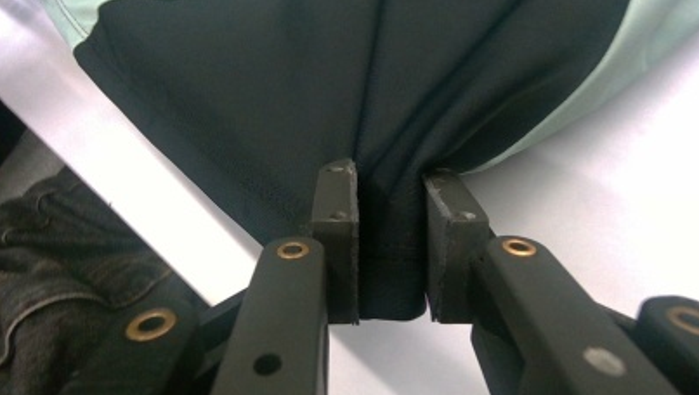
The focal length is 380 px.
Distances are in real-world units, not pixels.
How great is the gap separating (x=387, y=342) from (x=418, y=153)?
0.096 metres

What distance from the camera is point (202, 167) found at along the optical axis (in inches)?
7.37

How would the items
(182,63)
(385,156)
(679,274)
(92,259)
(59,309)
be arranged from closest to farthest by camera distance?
(385,156), (679,274), (182,63), (59,309), (92,259)

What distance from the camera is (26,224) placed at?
0.288m

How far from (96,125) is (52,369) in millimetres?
163

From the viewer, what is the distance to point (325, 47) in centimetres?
16.0

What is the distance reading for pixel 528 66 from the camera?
0.357 feet

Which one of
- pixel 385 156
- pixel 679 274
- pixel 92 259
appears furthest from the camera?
pixel 92 259

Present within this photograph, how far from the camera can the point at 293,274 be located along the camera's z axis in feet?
0.228

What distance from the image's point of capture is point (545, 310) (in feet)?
0.189

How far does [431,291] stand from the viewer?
94 millimetres

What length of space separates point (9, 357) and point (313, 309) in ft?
0.797

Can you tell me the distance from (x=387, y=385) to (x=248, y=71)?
15.4cm

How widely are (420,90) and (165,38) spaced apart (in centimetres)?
14.7

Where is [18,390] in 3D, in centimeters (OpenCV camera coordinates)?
(-17.5, 10.3, 20.2)

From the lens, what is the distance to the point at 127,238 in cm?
29.3

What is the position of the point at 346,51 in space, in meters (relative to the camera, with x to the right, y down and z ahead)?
(-0.001, -0.058, 0.149)

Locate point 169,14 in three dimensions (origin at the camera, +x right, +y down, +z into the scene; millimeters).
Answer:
(-94, -96, 199)

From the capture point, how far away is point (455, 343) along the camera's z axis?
0.156 m

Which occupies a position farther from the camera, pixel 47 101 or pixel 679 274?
pixel 47 101

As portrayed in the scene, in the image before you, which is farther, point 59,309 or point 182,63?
point 59,309

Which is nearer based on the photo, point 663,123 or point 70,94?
point 663,123

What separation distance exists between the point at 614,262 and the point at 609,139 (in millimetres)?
54
